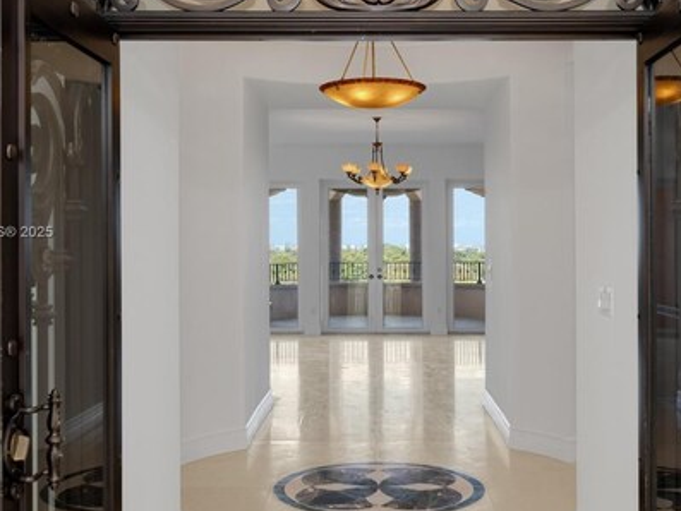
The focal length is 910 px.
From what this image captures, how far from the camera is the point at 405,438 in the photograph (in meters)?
6.68

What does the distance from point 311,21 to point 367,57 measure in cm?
410

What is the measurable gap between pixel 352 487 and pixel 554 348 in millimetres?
1813

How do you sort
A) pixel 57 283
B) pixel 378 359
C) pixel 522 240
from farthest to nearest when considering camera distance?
pixel 378 359, pixel 522 240, pixel 57 283

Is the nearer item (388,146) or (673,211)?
(673,211)

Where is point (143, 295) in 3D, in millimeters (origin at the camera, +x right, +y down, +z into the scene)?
(-792, 161, 3700)

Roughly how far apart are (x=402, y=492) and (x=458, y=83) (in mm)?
3090

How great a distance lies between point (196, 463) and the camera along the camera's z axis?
6.04 m

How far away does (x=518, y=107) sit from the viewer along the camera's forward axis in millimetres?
6300

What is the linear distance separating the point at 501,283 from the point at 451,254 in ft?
20.8

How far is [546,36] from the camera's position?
2.64m

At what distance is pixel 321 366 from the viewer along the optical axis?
10.4 m

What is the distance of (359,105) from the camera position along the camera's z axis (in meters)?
5.51

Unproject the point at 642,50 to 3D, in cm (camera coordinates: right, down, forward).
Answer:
(89, -60, 261)

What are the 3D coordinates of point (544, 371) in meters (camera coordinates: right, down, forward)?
(1.42, 0.80, 6.26)

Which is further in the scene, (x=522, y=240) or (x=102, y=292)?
(x=522, y=240)

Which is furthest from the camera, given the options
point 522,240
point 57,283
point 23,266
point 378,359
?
point 378,359

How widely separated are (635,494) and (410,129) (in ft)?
27.3

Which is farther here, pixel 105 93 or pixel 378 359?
pixel 378 359

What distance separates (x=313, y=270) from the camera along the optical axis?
13.2 meters

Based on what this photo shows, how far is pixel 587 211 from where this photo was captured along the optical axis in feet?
13.3

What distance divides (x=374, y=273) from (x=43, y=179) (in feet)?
37.6

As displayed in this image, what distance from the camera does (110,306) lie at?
2693 mm
